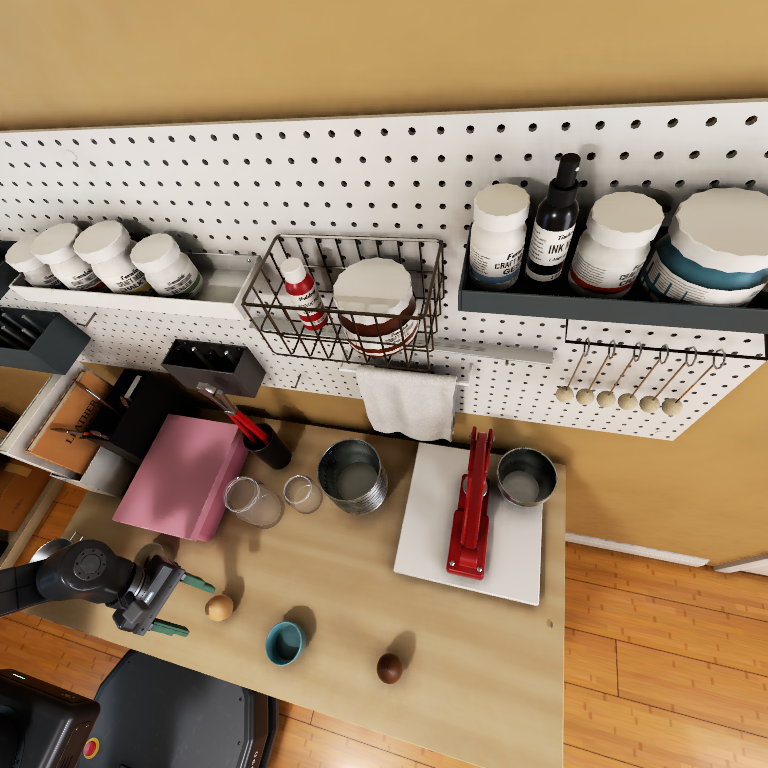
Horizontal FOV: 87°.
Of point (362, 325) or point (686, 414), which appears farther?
point (686, 414)

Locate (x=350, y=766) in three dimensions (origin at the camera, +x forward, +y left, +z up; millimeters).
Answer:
(1269, 105, -1202)

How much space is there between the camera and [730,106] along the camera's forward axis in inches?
11.35

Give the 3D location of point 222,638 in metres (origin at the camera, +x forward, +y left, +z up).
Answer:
(0.823, 0.329, -0.519)

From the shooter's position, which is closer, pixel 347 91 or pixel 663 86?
pixel 663 86

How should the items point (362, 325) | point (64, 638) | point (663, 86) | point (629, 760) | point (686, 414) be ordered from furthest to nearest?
point (64, 638) > point (629, 760) > point (686, 414) > point (362, 325) > point (663, 86)

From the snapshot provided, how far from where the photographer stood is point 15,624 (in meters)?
1.646

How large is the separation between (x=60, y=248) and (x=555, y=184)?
1.899ft

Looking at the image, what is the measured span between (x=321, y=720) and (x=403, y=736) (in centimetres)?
84.6

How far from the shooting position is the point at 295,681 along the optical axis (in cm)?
76.7

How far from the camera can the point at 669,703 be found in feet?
4.049

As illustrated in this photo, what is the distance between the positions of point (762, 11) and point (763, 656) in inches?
68.87

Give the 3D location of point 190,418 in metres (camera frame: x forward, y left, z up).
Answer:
(0.995, 0.477, -0.085)

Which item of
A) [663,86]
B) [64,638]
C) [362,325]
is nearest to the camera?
[663,86]

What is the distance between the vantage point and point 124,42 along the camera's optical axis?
1.188 feet

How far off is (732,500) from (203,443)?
1211 mm

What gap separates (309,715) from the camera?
135.0cm

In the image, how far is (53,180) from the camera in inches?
19.69

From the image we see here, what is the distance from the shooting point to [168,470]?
3.049 feet

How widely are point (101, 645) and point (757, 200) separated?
2.185 m

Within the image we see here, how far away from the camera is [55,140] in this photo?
44.9cm

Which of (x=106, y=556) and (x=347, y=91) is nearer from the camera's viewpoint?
(x=347, y=91)

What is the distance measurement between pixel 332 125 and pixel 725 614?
180.5cm
